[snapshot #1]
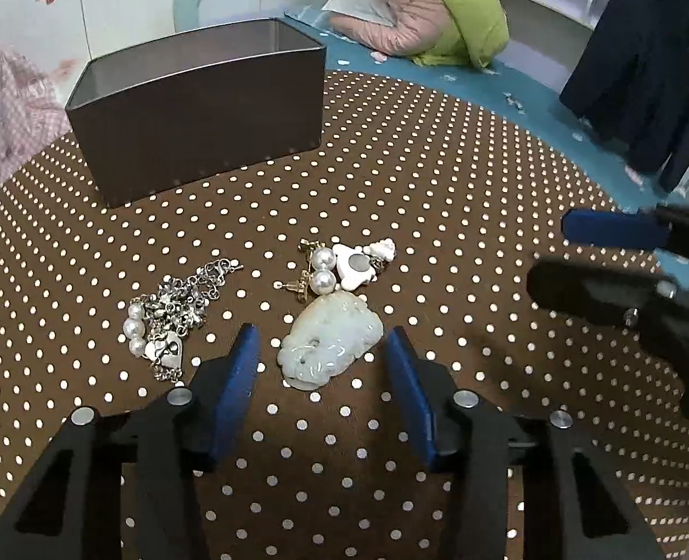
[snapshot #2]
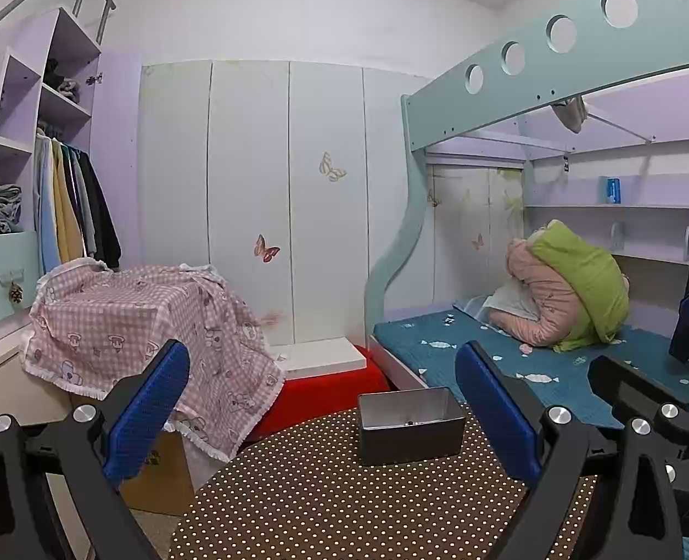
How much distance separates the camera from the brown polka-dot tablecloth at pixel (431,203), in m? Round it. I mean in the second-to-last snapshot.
0.19 meters
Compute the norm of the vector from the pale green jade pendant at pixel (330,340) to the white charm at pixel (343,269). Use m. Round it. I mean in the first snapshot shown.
0.03 meters
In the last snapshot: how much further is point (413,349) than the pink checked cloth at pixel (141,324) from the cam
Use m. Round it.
0.68 meters
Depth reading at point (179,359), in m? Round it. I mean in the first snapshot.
0.12 meters
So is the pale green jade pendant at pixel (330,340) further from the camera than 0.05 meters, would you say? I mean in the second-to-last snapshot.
yes
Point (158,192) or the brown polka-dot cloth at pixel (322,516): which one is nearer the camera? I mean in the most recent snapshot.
the brown polka-dot cloth at pixel (322,516)
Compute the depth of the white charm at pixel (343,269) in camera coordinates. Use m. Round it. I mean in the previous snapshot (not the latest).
0.14 meters
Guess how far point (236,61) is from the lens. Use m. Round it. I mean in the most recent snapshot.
1.36 meters
